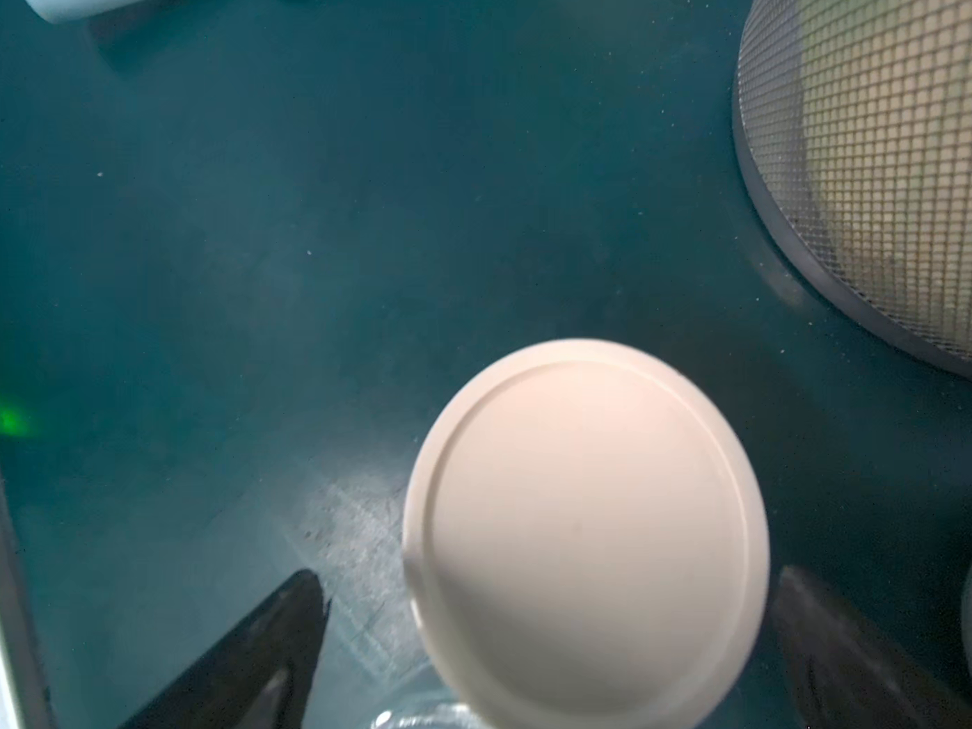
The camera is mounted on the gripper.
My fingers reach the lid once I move 10mm to the right, 3mm up and 12mm forward.
